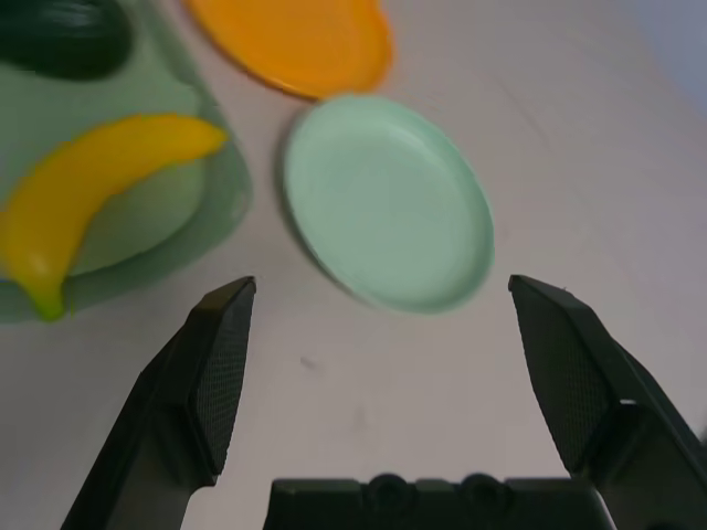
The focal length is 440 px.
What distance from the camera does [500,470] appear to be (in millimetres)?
297

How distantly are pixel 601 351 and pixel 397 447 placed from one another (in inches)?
8.44

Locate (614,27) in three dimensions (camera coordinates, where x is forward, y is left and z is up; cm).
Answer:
(59.9, -37.2, 33.1)

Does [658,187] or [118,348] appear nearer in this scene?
[118,348]

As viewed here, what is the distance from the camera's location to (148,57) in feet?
0.956

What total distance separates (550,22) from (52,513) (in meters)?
0.661

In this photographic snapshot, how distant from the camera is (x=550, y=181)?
0.427 m

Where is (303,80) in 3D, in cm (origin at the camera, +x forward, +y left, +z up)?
(33.6, 3.4, 14.3)

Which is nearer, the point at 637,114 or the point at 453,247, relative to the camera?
the point at 453,247

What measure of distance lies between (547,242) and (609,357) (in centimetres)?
33.9

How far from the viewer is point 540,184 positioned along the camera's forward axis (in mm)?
419

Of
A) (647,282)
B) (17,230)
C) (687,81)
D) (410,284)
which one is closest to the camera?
(17,230)

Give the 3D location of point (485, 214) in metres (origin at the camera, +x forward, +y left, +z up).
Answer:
(0.347, -0.110, 0.040)

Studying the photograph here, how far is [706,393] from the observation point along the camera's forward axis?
407 mm

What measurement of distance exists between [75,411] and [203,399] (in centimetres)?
17.3

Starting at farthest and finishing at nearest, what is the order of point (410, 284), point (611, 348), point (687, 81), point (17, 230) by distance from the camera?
point (687, 81)
point (410, 284)
point (17, 230)
point (611, 348)

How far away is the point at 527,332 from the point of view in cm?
11.4

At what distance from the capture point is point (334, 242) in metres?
0.304

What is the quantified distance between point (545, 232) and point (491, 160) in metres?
0.083

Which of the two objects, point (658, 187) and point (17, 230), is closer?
point (17, 230)

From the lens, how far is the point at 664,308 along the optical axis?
1.404 feet

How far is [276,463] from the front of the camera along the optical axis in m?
0.244

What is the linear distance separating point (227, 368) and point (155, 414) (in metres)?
0.025
